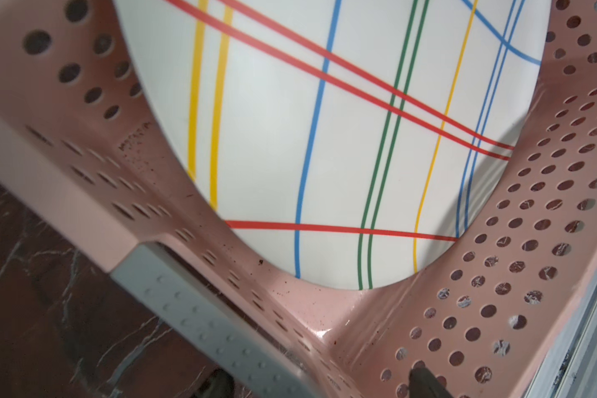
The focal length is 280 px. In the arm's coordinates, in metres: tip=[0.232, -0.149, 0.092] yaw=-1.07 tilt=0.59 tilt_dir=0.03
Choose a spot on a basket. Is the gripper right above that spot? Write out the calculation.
Basket: at (549, 188)
Where the gripper would land: (319, 379)
Gap right in the image: about 0.158 m
Gap up in the image: about 0.072 m
Image right, in the arm's axes = (cos(yaw), sin(yaw)) = (cos(-1.07), sin(-1.07)) = (0.480, -0.877)
Image up, in the arm's axes = (-sin(yaw), cos(yaw)) = (0.877, 0.480)
Move = gap right * image right + gap up * image up = 0.158 * (0.480, -0.877) + 0.072 * (0.877, 0.480) = (0.139, -0.104) m
Goal = tip + move = (0.232, -0.149) + (0.139, -0.104) = (0.371, -0.253) m
Distance to move = sqrt(0.139^2 + (-0.104)^2) = 0.174 m
Lined up (within 0.02 m)? 0.174 >= 0.02, so no
